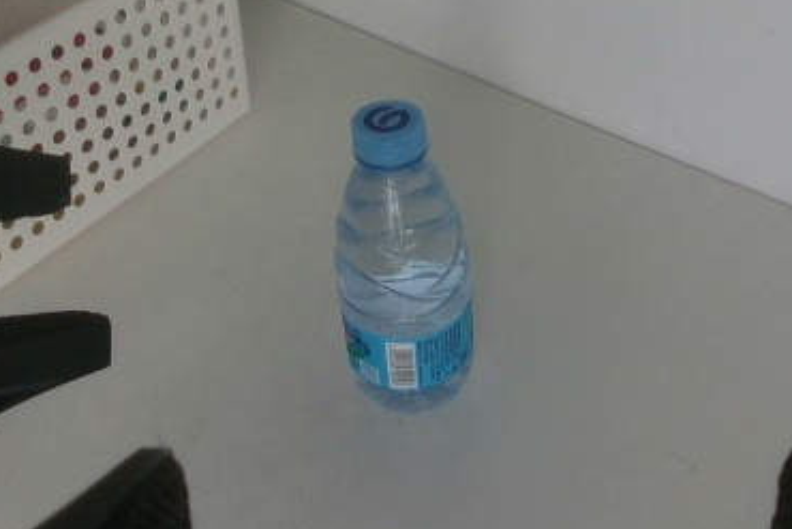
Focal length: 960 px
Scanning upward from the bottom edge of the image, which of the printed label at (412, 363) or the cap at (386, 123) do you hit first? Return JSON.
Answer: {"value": "the printed label"}
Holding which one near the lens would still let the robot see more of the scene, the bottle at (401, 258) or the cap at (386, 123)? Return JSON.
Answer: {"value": "the cap"}
